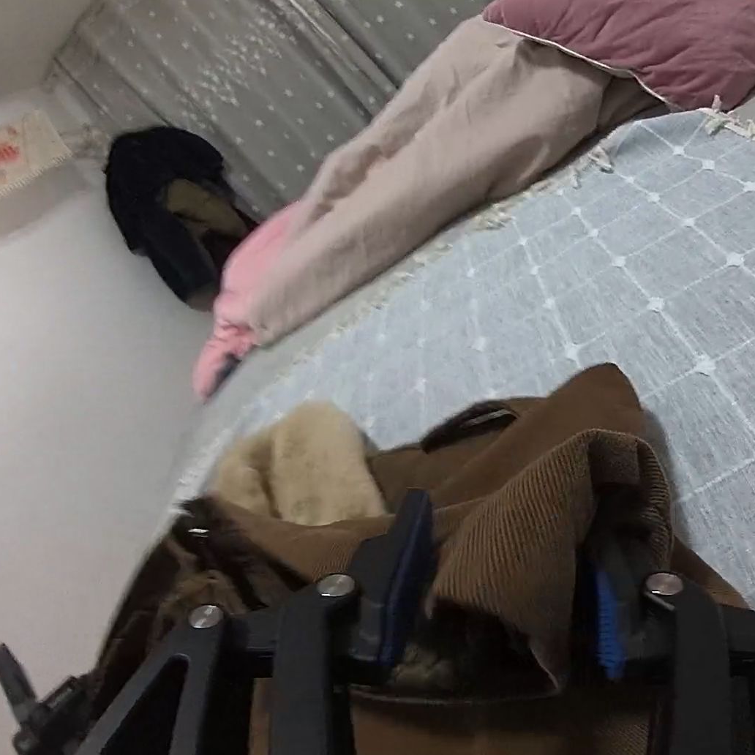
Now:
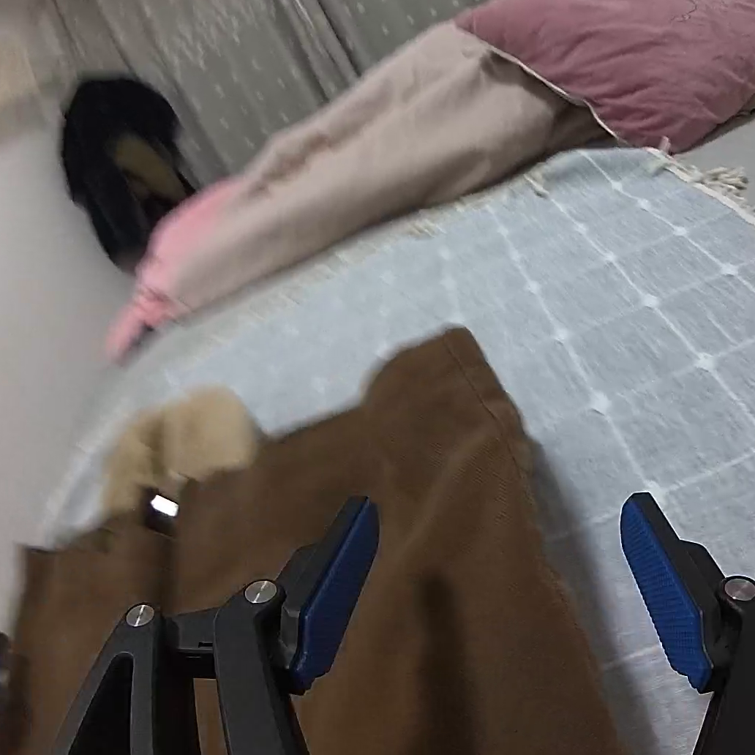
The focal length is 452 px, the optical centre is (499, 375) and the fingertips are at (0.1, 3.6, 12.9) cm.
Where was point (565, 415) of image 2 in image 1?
[672, 382]
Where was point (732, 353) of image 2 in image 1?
out of view
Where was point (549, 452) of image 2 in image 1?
[664, 419]
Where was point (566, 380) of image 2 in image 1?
[668, 348]
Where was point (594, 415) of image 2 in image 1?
[700, 377]
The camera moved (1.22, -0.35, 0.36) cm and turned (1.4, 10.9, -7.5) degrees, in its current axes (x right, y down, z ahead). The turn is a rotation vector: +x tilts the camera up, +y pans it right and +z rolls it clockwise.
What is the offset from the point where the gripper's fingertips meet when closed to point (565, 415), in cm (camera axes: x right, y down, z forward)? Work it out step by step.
In image 1: (672, 382)
Lens distortion: too large to triangulate
Depth ~ 27.4 cm
Right of the camera = (x - centre x) * depth / focal length = (565 - 499) * 27.4 / 452 = 4.0 cm
Down from the camera = (y - centre y) * depth / focal length = (415 - 375) * 27.4 / 452 = 2.4 cm
Offset = (right, down, depth) - fingertips = (4.0, 2.4, 27.4) - (0.1, 3.6, 12.9) = (3.9, -1.2, 14.5) cm
If I closed now, would that point be between the fingertips? no
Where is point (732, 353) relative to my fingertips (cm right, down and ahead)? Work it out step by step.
In image 1: out of view, so can't triangulate
Depth ~ 26.1 cm
Right of the camera ~ 14.9 cm
Down from the camera ~ -1.4 cm
Offset = (right, down, depth) - fingertips = (14.9, -1.4, 26.1) - (0.1, 3.6, 12.9) = (14.8, -5.0, 13.2) cm
If I closed now, would that point be between the fingertips? no
